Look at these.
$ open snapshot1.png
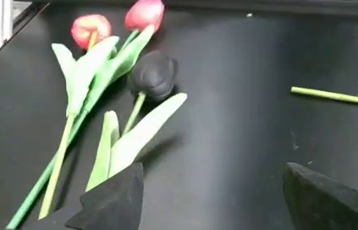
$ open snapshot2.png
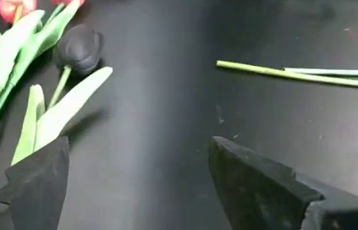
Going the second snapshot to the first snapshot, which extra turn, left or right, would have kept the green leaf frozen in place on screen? right
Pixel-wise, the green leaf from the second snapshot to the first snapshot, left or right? right
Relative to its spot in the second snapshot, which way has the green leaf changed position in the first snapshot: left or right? right
